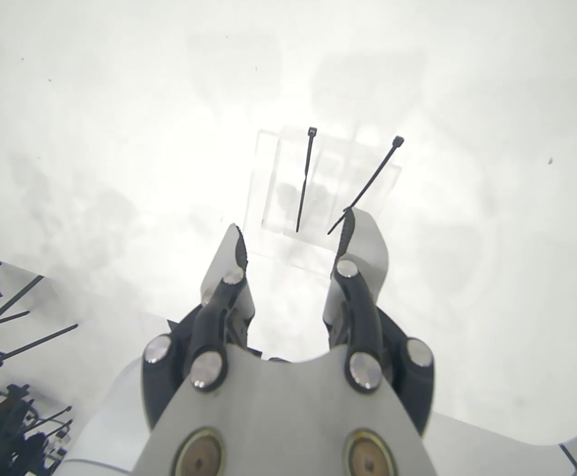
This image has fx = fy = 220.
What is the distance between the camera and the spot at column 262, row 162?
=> 17.6 centimetres
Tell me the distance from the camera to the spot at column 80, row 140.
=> 20.7 centimetres
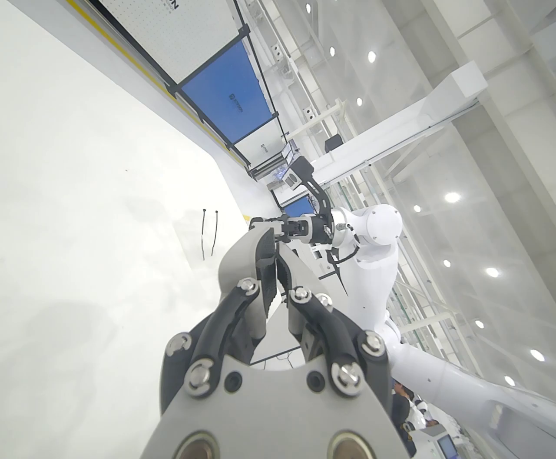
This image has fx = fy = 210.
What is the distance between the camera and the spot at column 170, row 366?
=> 6.7 centimetres
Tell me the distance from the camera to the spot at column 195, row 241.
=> 40.0 centimetres
